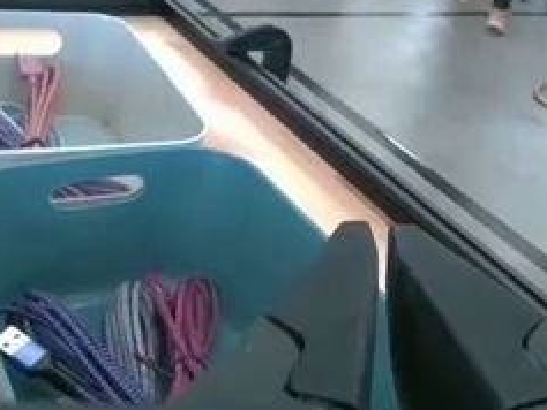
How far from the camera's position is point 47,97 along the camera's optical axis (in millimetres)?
511

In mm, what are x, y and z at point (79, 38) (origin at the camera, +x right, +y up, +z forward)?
(-139, 121, 538)

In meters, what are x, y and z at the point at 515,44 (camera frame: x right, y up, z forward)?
(1.092, 0.720, 3.262)

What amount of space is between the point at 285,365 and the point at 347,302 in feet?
0.048

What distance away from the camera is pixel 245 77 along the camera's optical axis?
0.678 m

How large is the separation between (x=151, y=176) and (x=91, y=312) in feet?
0.242

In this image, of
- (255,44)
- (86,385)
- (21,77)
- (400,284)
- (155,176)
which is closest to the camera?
(400,284)

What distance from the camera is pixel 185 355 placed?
360mm

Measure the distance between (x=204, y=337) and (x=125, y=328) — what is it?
1.48 inches

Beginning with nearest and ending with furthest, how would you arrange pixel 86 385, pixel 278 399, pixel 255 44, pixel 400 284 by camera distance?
pixel 278 399, pixel 400 284, pixel 86 385, pixel 255 44

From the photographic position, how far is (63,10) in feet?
2.470

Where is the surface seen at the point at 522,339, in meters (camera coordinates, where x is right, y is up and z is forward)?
(0.023, -0.012, 0.070)

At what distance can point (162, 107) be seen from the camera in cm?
47.8

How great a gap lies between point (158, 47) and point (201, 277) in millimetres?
381

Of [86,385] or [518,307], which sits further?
[86,385]

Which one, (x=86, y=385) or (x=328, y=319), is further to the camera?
(x=86, y=385)

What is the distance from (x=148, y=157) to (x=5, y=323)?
10.0 cm

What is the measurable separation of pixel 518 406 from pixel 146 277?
0.349 metres

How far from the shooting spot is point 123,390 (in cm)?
32.9

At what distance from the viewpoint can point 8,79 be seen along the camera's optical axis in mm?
530

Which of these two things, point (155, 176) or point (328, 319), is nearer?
point (328, 319)

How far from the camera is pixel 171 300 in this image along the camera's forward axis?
0.384 meters

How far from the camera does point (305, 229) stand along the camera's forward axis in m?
0.351
